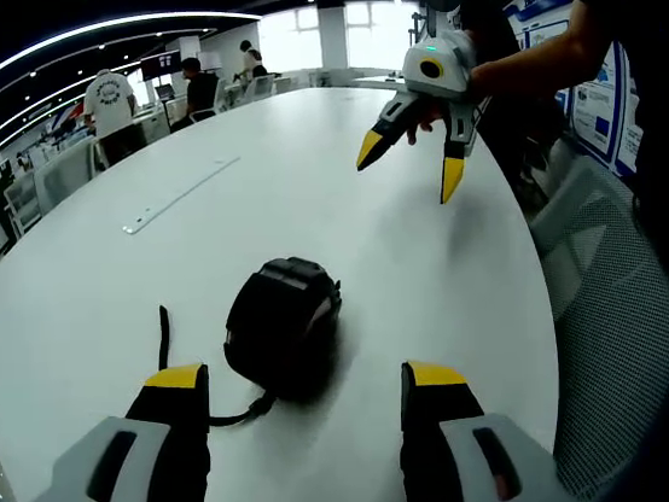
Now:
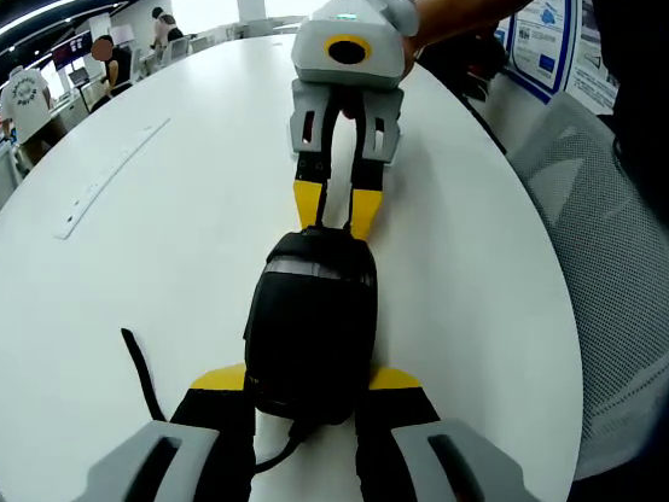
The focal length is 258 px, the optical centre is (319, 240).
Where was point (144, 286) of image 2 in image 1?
[189, 281]
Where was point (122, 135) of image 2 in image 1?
[199, 160]
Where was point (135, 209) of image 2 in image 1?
[198, 224]
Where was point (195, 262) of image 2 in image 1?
[232, 274]
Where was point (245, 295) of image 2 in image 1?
hidden
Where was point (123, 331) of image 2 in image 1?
[161, 307]
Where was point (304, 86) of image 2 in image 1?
moved
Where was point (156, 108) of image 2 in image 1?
[232, 142]
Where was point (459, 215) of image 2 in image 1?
[463, 276]
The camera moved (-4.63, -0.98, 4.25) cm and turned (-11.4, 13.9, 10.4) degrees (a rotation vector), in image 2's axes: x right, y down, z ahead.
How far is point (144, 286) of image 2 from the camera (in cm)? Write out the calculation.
In image 1: (189, 281)
Lens distortion: too large to triangulate
Depth ≈ 17.2 cm
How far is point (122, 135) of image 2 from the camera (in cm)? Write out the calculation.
In image 1: (199, 160)
Lens distortion: too large to triangulate
Depth ≈ 37.0 cm
